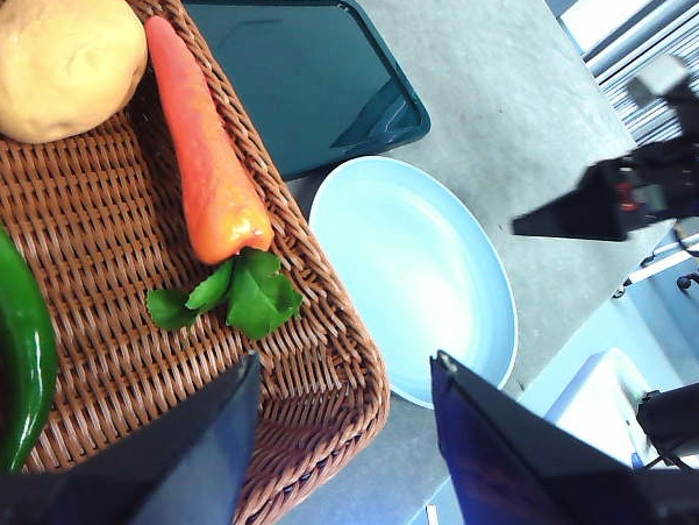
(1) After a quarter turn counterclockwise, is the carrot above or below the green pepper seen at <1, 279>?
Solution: above
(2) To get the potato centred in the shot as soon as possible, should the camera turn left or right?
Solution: left
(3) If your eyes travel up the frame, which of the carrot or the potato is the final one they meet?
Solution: the potato
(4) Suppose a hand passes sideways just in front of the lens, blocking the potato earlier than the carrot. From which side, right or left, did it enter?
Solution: left
